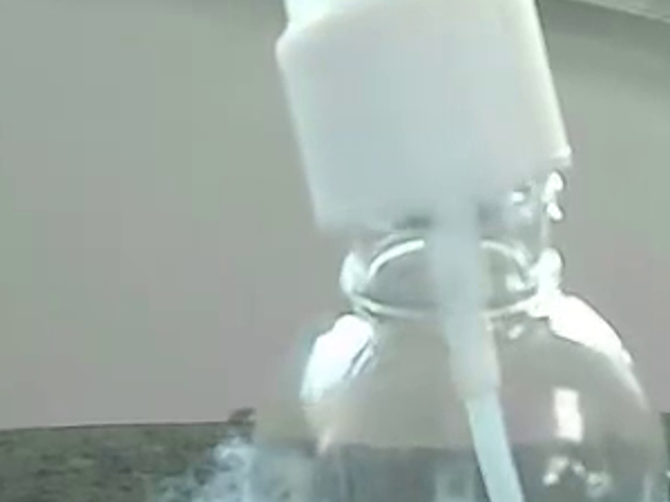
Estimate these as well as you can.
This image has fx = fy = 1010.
What distance separates the spot at <523, 137> from the camera? Round it.
=> 0.10 metres.
Check if the spot at <112, 179> is closer to camera than the spot at <420, 373>. Answer yes or no.
=> No.
How far away from the viewer does the spot at <117, 12> sit? Round it.
=> 0.43 metres.
Let me know the depth of the spot at <121, 456>. Round it.
=> 0.41 metres.
What's the camera's distance to the spot at <72, 137>? Round it.
=> 0.44 metres.
